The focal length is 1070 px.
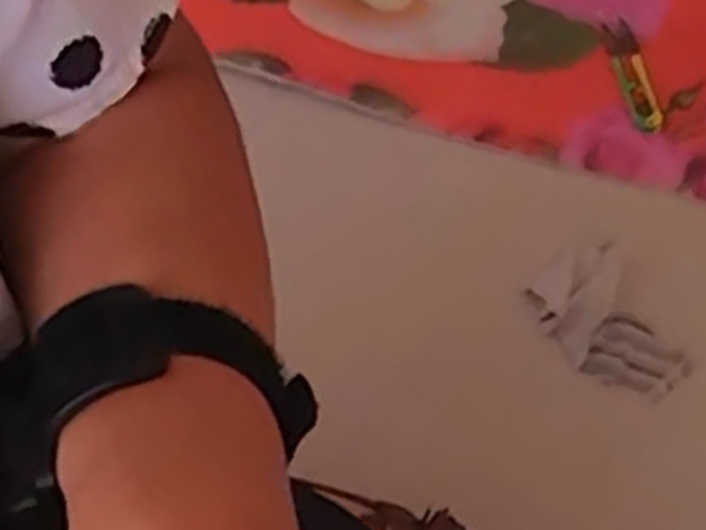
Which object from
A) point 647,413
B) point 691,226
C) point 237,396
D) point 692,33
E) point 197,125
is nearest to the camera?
point 237,396

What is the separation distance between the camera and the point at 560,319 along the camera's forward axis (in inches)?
30.12

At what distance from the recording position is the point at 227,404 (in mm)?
265

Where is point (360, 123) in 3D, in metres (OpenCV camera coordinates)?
(0.008, -0.114, 0.883)

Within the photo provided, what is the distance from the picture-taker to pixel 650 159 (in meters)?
0.842

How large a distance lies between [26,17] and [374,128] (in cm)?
60.2

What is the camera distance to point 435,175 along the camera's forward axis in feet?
2.869

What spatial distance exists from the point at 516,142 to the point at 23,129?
0.596 meters

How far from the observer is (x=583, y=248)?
0.795 metres

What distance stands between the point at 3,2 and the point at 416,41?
0.662 meters

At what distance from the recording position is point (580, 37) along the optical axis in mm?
868

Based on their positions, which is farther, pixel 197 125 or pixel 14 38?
pixel 197 125

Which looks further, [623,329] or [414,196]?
[414,196]

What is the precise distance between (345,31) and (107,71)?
627 mm

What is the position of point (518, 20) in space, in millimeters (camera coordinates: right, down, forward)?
(138, -203, 897)

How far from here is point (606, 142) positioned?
0.851 meters

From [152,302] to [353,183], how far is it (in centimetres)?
61.4

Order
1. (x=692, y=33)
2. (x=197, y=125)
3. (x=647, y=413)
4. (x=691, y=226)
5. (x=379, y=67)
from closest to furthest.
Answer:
(x=197, y=125)
(x=647, y=413)
(x=691, y=226)
(x=379, y=67)
(x=692, y=33)

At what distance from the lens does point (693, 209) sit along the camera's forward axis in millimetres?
822

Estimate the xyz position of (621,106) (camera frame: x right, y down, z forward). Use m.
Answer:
(0.219, -0.129, 0.864)

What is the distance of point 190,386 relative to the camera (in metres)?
0.263

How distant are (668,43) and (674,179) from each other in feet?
0.970

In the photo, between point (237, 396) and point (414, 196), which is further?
point (414, 196)
